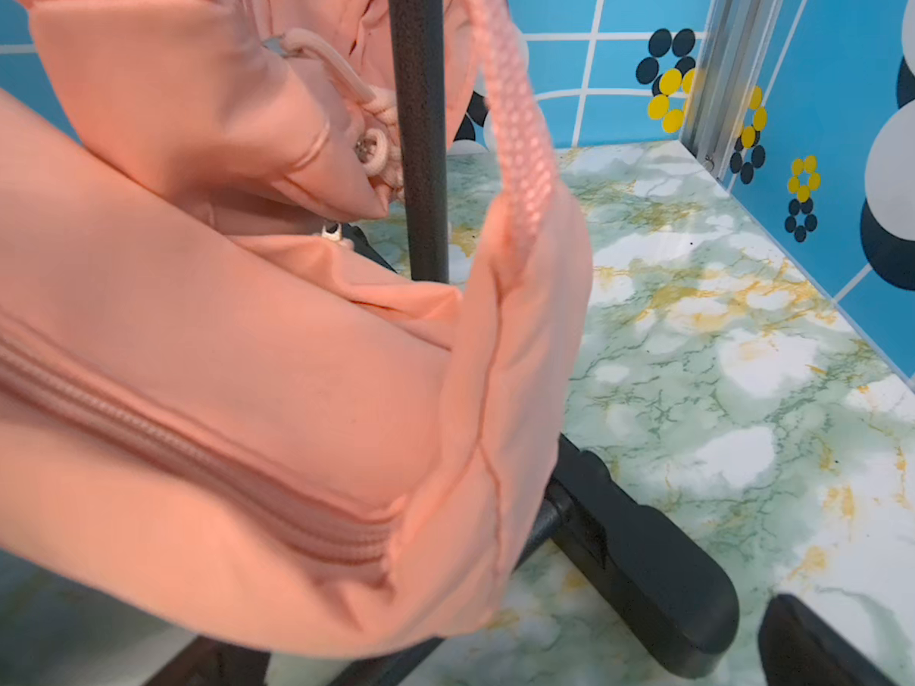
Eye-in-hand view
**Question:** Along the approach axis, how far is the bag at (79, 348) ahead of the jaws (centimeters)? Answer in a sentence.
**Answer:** The bag at (79, 348) lies ahead of the gripper tips, along the gripper axis, by 3.3 cm.

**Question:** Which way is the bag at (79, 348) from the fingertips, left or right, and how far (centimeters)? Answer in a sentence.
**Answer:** The side offset from the fingertips to the bag at (79, 348) works out to 9.3 cm to the left.

